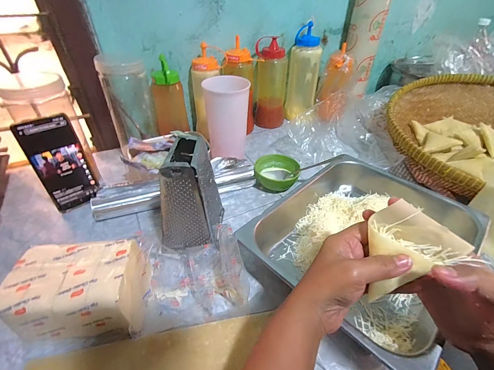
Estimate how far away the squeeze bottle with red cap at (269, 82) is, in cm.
71.5
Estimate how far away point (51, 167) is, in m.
0.44
